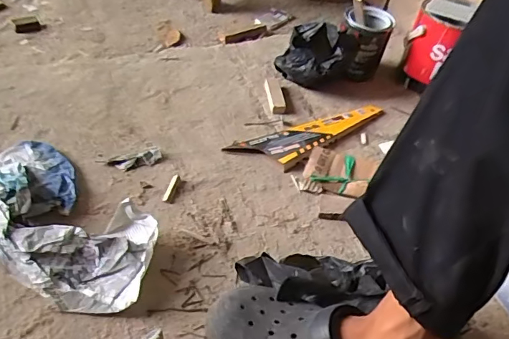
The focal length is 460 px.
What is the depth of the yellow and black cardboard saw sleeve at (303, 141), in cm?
89.4
